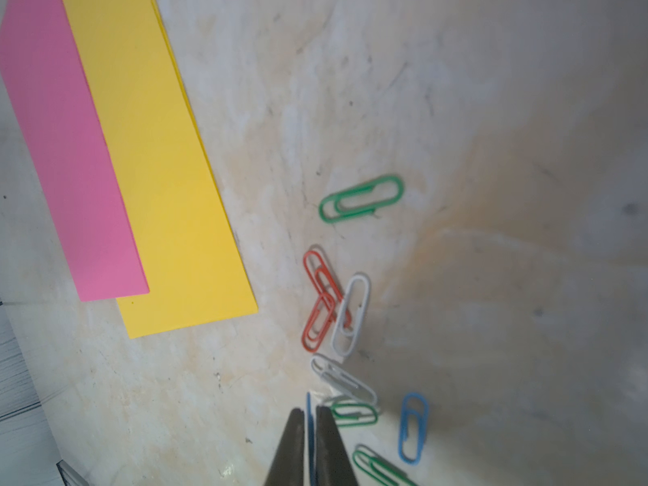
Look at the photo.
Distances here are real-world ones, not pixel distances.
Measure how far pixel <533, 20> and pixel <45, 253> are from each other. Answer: roughly 404 mm
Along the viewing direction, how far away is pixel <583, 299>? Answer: roughly 62 mm
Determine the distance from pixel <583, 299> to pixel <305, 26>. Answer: roughly 97 mm
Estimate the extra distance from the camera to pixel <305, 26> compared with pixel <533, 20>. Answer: roughly 24 mm
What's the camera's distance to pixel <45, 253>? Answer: roughly 275 mm
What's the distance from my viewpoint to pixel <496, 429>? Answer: roughly 76 mm
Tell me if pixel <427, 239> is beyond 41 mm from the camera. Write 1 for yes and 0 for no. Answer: 1
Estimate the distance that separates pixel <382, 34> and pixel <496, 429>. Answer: roughly 104 mm
